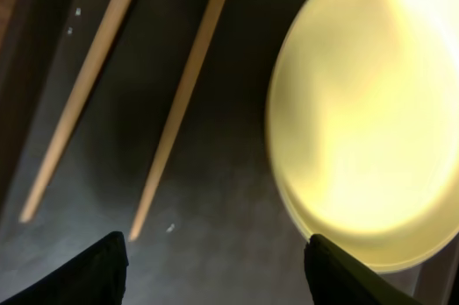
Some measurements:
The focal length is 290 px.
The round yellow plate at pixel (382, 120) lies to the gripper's right.
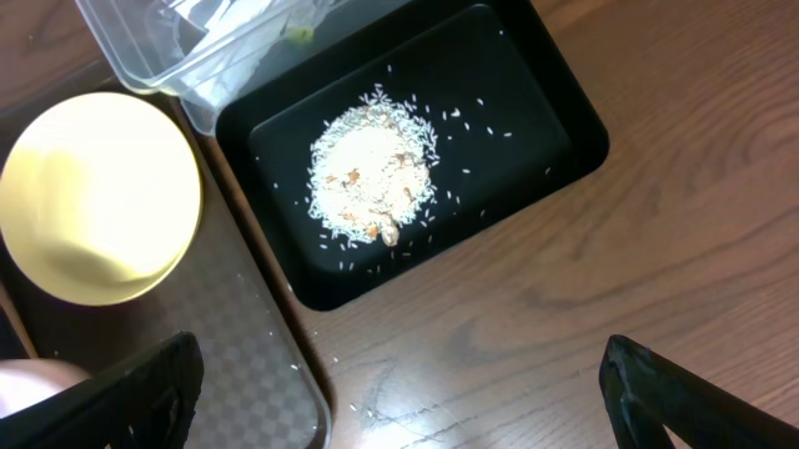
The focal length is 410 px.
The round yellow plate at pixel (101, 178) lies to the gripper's left.
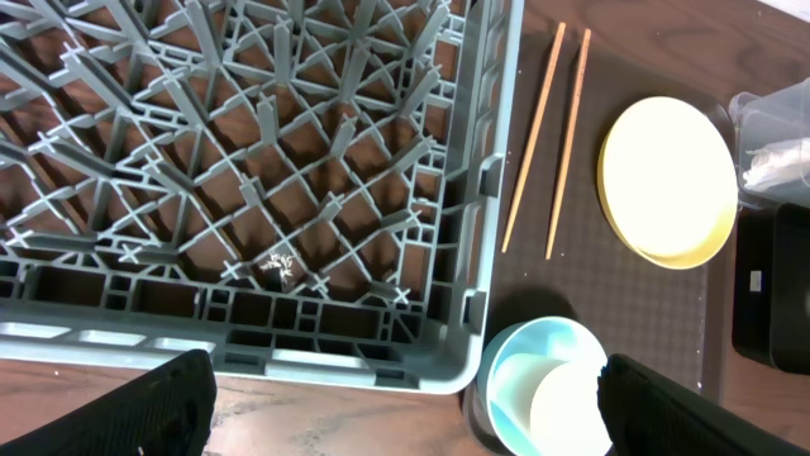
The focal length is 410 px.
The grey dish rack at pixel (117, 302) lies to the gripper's left.
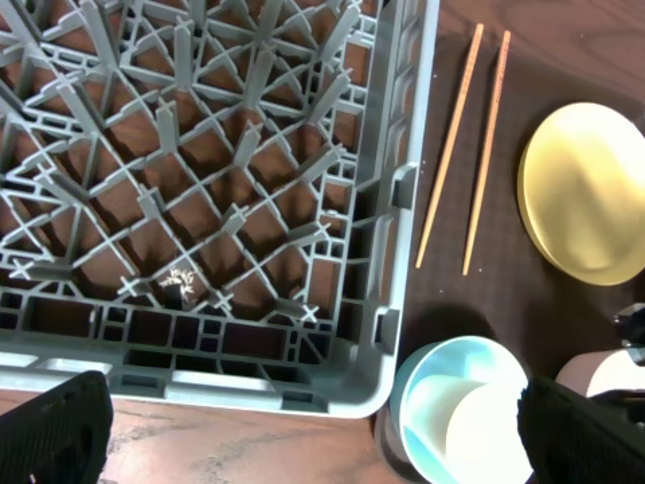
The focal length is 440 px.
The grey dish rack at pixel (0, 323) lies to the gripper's left.
